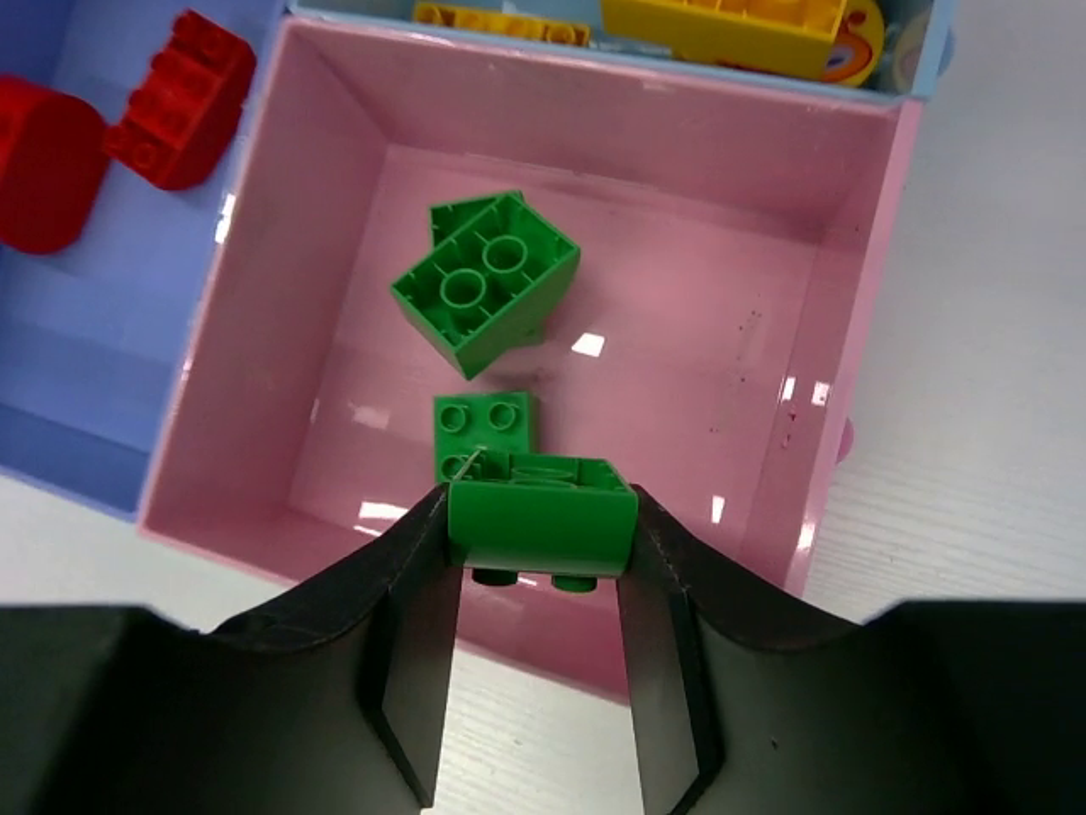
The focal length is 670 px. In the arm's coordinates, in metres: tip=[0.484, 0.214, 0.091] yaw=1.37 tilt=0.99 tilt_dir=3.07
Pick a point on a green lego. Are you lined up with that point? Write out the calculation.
Green lego: pixel (543, 515)
Where the gripper would land, going straight down: (537, 498)
Offset right in the image ~ 0.008 m
Offset up in the image ~ -0.003 m
Image right, in the arm's axes = (cos(yaw), sin(yaw)) = (cos(1.37), sin(1.37)) = (0.199, 0.980)
Image up, in the arm's axes = (-sin(yaw), cos(yaw)) = (-0.980, 0.199)
Move = offset right * image right + offset up * image up = 0.008 * (0.199, 0.980) + (-0.003) * (-0.980, 0.199) = (0.005, 0.007) m
Goal = tip + move = (0.484, 0.214) + (0.005, 0.007) = (0.489, 0.221) m
Length of the move = sqrt(0.005**2 + 0.007**2) = 0.009 m
Lined up (within 0.02 m)? 0.009 < 0.02, so yes
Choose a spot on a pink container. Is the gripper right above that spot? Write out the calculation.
Pink container: pixel (847, 340)
Where the gripper would land, going straight down: (537, 498)
Offset right in the image ~ 0.069 m
Offset up in the image ~ 0.033 m
Image right, in the arm's axes = (cos(yaw), sin(yaw)) = (cos(1.37), sin(1.37)) = (0.199, 0.980)
Image up, in the arm's axes = (-sin(yaw), cos(yaw)) = (-0.980, 0.199)
Move = offset right * image right + offset up * image up = 0.069 * (0.199, 0.980) + 0.033 * (-0.980, 0.199) = (-0.019, 0.074) m
Goal = tip + move = (0.484, 0.214) + (-0.019, 0.074) = (0.465, 0.288) m
Length of the move = sqrt((-0.019)**2 + 0.074**2) = 0.076 m
Lined up (within 0.02 m)? 0.076 >= 0.02, so no
